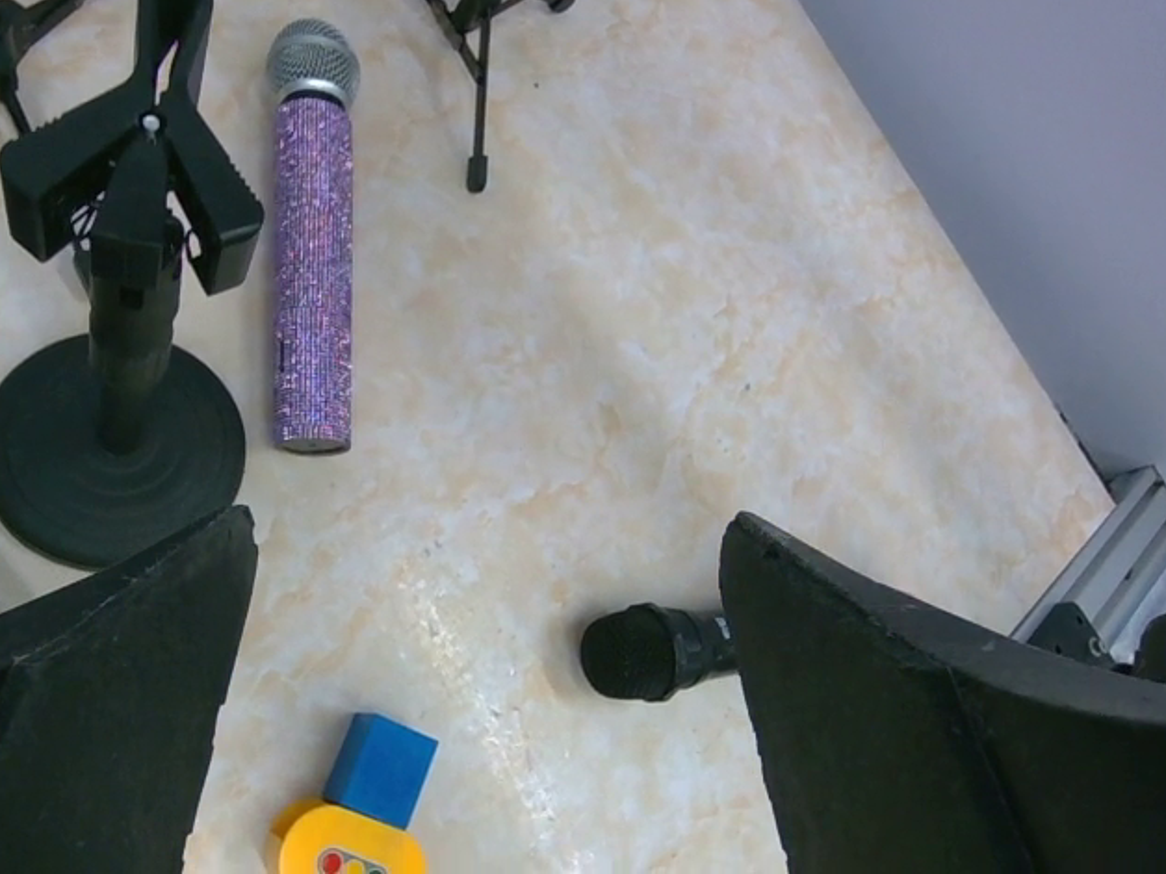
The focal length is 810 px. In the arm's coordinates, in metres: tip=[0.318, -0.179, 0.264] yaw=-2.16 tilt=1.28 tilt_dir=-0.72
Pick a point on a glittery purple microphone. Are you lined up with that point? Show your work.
Glittery purple microphone: pixel (316, 75)
Spot straight below the gripper: (265, 664)
Offset right in the image ≈ -0.011 m, after correcting for the viewing angle (in raw pixels, the point is right of the landing spot)
Offset up in the image ≈ 0.291 m
Image right, in the arm's axes = (cos(yaw), sin(yaw)) = (cos(-2.16), sin(-2.16)) = (-0.556, -0.831)
Image up, in the arm's axes = (-sin(yaw), cos(yaw)) = (0.831, -0.556)
Move = offset right · image right + offset up · image up = -0.011 · (-0.556, -0.831) + 0.291 · (0.831, -0.556) = (0.248, -0.153) m
Target = tip + move = (0.318, -0.179) + (0.248, -0.153) = (0.566, -0.332) m
Length of the move = √(0.248² + (-0.153)²) = 0.291 m
Lined up (within 0.02 m)? 0.291 ≥ 0.02, so no
